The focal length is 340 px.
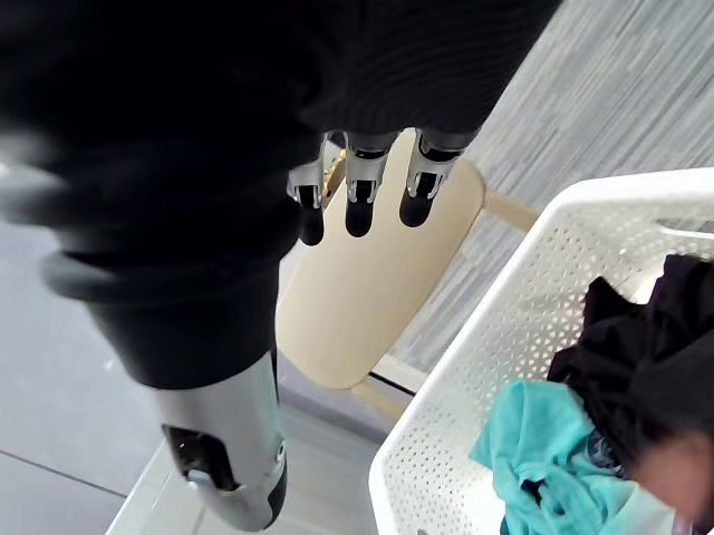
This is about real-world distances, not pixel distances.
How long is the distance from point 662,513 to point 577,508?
54 millimetres

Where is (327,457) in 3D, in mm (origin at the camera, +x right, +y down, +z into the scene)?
(-37, 302, 571)

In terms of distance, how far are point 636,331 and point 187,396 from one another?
32.6 cm

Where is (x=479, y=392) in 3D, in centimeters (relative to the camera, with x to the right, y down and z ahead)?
(14.2, 12.3, 36.6)

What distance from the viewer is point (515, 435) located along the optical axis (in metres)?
0.31

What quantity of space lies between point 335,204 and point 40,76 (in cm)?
48.3

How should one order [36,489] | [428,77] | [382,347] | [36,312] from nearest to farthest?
[428,77] < [382,347] < [36,312] < [36,489]

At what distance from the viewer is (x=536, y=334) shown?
0.35 m

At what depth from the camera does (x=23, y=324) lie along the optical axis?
2.174 feet

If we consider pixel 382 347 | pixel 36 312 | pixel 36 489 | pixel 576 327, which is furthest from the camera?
pixel 36 489

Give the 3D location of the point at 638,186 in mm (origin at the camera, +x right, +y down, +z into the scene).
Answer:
(191, -62, 220)

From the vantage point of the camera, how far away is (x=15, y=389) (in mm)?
724

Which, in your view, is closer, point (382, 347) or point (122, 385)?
point (382, 347)

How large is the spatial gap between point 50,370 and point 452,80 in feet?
3.05

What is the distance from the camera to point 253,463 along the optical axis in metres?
0.08

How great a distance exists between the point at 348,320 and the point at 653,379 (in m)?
0.36

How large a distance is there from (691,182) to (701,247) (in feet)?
0.22

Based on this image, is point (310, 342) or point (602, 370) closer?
point (602, 370)

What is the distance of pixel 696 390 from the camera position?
0.19 metres

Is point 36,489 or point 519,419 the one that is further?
point 36,489

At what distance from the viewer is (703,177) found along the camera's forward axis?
0.586 feet

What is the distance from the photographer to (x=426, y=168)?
12.4cm

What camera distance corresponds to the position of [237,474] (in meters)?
0.08
